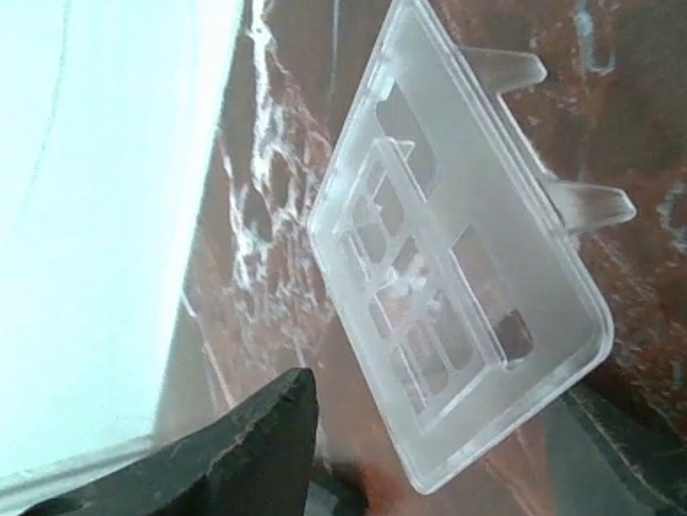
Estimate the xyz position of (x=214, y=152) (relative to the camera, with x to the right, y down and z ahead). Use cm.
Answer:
(-6.1, -5.1, 35.1)

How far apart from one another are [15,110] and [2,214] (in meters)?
0.08

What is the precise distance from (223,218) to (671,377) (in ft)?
0.89

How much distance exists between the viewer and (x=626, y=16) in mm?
116

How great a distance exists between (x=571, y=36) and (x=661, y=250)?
4.4 cm

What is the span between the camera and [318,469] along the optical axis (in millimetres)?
285

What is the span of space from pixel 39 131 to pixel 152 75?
6.1 centimetres

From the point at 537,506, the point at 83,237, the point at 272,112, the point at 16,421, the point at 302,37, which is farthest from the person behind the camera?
the point at 16,421

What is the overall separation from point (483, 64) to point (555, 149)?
0.02m

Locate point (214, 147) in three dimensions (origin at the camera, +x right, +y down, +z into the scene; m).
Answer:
(-0.061, -0.053, 0.350)

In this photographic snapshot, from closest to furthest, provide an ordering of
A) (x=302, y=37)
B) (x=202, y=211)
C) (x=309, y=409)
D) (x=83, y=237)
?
(x=309, y=409)
(x=302, y=37)
(x=202, y=211)
(x=83, y=237)

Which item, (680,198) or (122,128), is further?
(122,128)

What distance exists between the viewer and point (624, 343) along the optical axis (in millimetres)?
126

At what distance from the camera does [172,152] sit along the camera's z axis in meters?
0.39

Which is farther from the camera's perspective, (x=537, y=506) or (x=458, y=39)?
(x=458, y=39)

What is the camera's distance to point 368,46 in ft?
0.65

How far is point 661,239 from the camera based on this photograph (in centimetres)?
11.5

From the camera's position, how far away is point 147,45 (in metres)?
0.33

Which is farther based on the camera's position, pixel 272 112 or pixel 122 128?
pixel 122 128

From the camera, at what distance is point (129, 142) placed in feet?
1.24

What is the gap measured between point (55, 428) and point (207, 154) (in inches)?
18.08

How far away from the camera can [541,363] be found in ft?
0.40

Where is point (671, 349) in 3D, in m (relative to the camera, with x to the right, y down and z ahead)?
(0.058, 0.016, 0.116)
